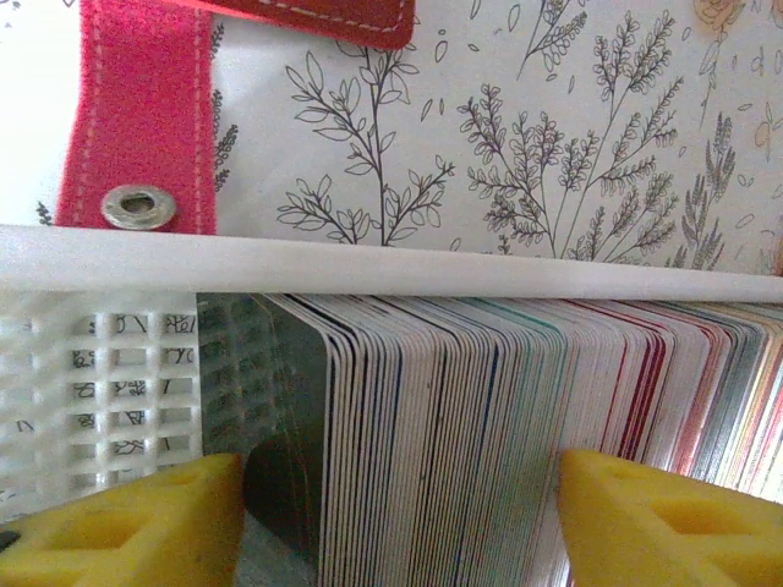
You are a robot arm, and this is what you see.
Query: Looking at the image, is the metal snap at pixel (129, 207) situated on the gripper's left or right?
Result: left
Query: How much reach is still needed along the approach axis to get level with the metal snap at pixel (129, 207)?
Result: 1.8 cm more.
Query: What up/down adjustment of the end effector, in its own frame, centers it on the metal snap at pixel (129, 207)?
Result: It's 4.9 cm up.
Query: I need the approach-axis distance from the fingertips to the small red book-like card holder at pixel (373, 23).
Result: Still 4.4 cm.
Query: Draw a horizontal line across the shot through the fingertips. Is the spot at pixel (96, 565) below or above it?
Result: The spot at pixel (96, 565) appears below the fingertips in the shot.
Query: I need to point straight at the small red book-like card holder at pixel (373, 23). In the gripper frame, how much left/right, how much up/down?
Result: Move 0.5 cm left and 8.1 cm up.
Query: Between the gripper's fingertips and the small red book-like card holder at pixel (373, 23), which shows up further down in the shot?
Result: The gripper's fingertips are further down in the shot.
